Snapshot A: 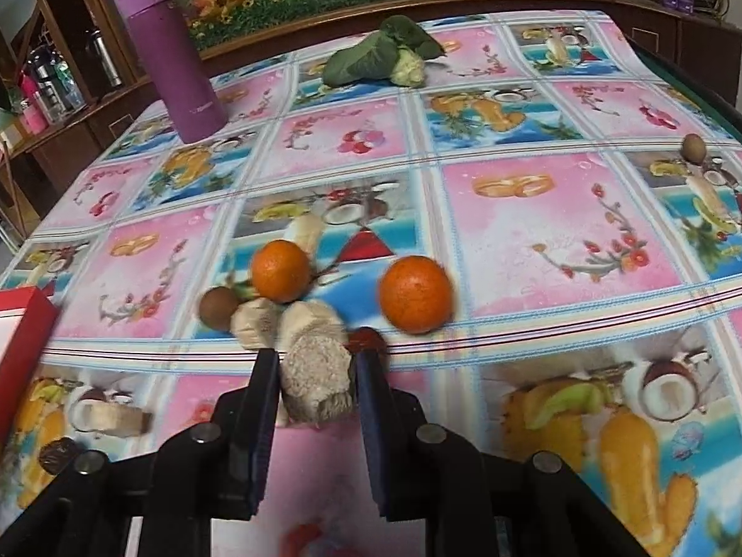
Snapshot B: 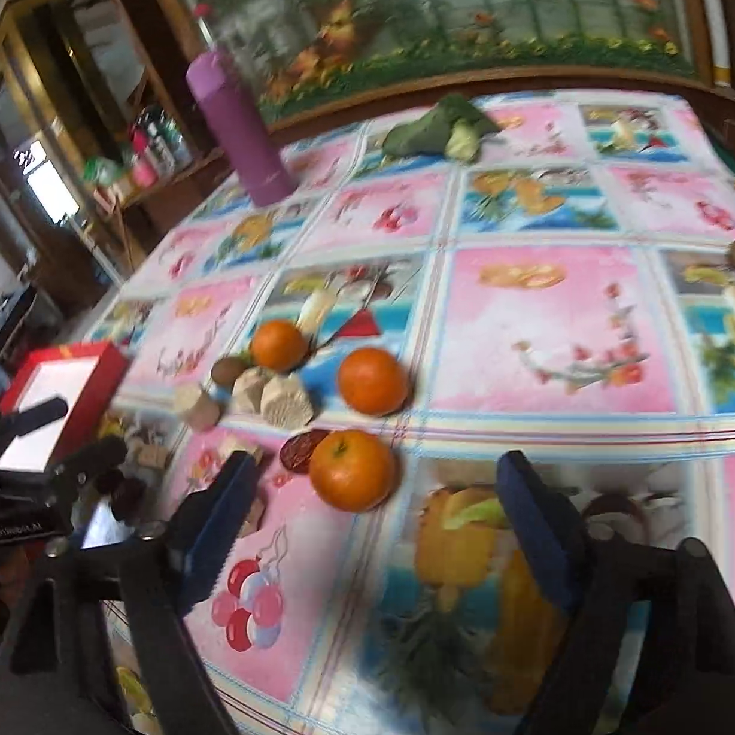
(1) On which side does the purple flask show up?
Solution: left
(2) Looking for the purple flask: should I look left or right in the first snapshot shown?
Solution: left
